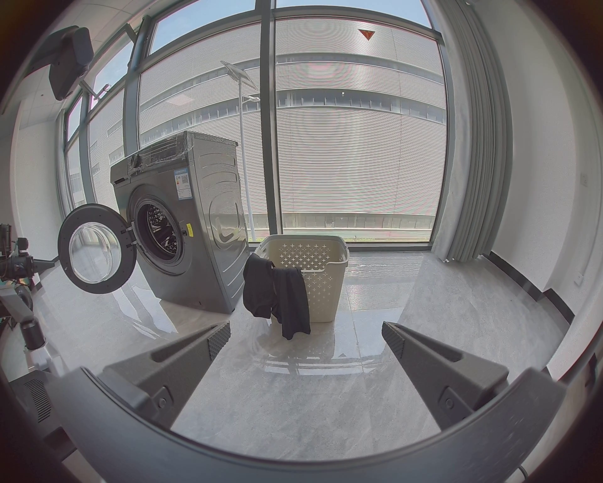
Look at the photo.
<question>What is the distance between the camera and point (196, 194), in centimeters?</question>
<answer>51 centimeters</answer>
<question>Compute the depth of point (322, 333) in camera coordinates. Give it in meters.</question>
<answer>0.67 meters</answer>
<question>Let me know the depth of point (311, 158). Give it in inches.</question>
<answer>45 inches</answer>
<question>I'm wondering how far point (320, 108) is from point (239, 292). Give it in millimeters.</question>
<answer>1345 millimeters</answer>
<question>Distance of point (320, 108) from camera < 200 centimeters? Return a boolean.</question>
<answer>true</answer>
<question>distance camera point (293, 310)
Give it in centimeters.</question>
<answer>61 centimeters</answer>
